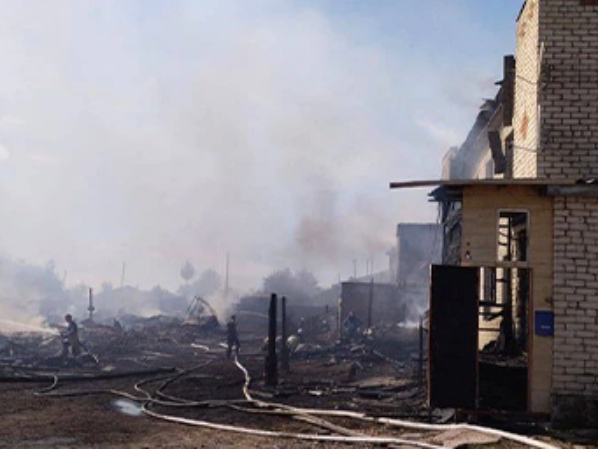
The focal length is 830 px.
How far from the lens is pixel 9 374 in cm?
2314

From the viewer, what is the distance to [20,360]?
2878 centimetres

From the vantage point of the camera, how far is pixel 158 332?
4455 cm

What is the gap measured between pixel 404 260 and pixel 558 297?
40.9 metres

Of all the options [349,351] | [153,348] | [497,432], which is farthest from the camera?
[153,348]

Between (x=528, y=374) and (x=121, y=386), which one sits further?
(x=121, y=386)

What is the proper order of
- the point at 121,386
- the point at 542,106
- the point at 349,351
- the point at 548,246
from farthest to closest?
the point at 349,351 → the point at 121,386 → the point at 542,106 → the point at 548,246

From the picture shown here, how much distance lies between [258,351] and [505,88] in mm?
18553

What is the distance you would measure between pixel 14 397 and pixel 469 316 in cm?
1040

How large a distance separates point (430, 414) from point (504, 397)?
1.35 meters

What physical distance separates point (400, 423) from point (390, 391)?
5.20 meters

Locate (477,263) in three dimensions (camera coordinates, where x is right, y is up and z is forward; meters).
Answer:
(2.79, -0.62, 13.07)

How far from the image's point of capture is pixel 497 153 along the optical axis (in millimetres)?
19880

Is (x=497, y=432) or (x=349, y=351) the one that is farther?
(x=349, y=351)

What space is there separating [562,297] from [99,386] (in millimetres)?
11916

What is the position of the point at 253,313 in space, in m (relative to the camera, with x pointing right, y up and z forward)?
(-3.26, -6.31, 59.42)

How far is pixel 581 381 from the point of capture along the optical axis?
12.8 meters

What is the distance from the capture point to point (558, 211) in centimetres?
1304

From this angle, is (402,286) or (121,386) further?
(402,286)

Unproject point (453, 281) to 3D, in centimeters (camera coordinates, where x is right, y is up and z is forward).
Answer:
(241, -89, 1312)

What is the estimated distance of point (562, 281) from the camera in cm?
1298

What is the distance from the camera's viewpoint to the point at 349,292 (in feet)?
133

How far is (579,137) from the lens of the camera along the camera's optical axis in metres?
15.5
